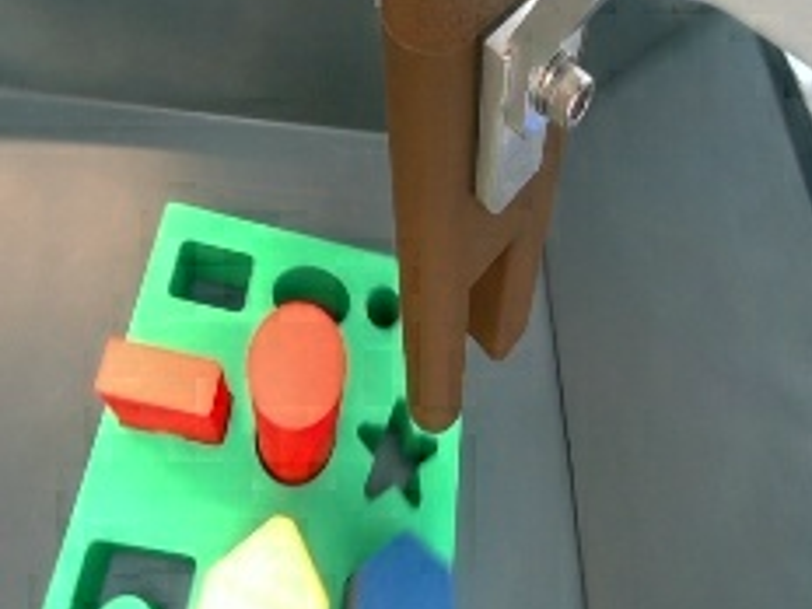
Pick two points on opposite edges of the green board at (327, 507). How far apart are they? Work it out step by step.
Real size ≈ 22.9 cm
Opposite edges: (98, 437), (453, 546)
Size in pixels = sqrt((453 - 98)^2 + (546 - 437)^2) = 371 px
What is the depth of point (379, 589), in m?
0.247
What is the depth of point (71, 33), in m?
0.434
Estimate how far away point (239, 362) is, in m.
0.369
